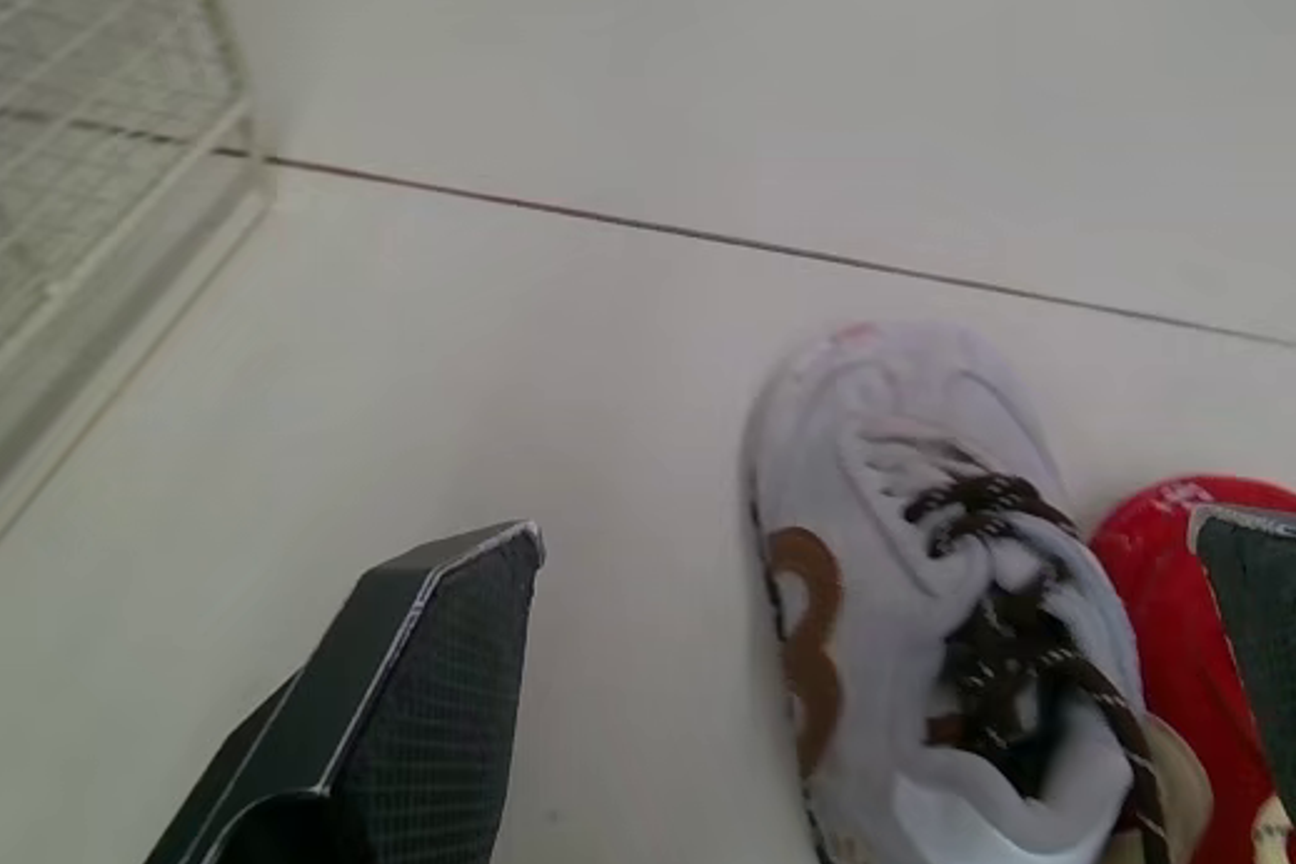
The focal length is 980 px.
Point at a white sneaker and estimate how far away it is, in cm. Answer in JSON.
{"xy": [952, 628], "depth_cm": 17.8}
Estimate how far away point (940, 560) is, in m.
0.187
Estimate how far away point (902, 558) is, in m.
0.189
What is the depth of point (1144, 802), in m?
0.166
